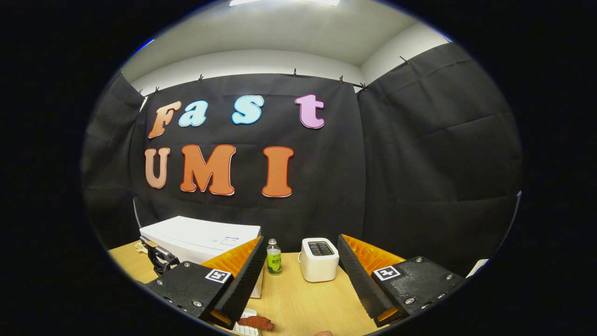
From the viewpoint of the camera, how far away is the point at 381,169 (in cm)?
83.2

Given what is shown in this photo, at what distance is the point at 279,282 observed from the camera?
42.6 centimetres

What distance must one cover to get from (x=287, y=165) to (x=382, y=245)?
2.587 ft

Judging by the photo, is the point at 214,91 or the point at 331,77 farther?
the point at 331,77

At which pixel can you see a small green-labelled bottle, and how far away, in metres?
(274, 259), 0.471 metres

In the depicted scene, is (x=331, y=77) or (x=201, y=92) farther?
(x=331, y=77)

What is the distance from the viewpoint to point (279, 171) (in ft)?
2.606

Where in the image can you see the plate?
(246, 327)

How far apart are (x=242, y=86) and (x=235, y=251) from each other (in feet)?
3.448

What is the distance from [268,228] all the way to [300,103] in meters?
0.868

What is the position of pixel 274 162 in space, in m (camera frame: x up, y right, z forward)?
(0.054, -0.138, 0.791)

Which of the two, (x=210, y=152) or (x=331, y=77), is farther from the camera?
(x=331, y=77)

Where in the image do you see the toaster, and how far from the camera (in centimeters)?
(318, 259), 41.4 centimeters

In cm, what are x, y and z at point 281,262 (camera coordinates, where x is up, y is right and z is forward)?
(-49.7, -8.6, 59.9)

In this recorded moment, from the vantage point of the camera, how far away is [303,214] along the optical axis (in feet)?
2.637

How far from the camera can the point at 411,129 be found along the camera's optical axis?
0.633 metres

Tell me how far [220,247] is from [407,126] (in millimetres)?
1049

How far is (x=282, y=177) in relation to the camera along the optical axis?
79.5 centimetres

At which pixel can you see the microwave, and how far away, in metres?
[200, 238], 0.357 metres

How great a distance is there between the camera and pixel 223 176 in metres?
0.738

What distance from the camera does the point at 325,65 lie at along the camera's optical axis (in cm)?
116.1
